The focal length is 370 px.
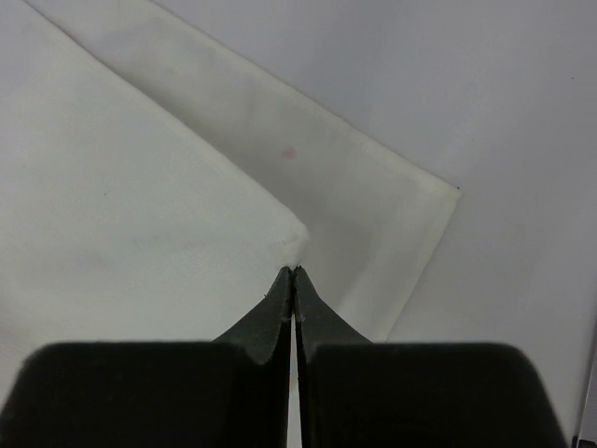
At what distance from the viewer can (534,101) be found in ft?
0.764

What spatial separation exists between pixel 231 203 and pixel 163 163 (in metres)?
0.052

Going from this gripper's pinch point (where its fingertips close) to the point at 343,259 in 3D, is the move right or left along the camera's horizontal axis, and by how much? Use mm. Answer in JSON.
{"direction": "right", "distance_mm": 32}

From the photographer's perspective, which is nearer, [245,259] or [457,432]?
[457,432]

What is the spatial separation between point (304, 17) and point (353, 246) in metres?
0.153

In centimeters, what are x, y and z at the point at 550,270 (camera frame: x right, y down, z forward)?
(16.4, 2.9, 23.3)

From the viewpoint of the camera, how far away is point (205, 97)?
238 mm

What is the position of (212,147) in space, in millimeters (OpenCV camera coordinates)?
(-55, -51, 237)

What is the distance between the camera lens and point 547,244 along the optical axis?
233 millimetres

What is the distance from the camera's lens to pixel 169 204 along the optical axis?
0.782ft

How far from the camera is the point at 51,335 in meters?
0.241

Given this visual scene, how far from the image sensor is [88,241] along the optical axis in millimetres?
239

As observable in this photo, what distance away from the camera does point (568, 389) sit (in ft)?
0.764

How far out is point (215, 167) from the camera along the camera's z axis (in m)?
0.237

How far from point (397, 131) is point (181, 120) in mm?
141

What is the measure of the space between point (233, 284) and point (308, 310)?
0.480 ft

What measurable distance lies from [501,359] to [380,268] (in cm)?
20.5

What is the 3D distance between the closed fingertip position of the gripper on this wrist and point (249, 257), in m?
0.092

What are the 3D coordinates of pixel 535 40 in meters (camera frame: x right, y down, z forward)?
(0.154, -0.119, 0.233)

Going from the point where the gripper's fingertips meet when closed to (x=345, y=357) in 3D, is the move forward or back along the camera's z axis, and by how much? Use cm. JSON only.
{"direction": "back", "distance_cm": 11.6}

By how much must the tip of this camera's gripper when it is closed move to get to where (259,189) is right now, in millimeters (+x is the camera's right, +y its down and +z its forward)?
(-22, -44, 87)

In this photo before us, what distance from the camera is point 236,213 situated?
0.237 meters

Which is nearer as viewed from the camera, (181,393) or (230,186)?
(181,393)

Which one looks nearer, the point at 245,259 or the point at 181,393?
the point at 181,393

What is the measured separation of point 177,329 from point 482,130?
0.780ft
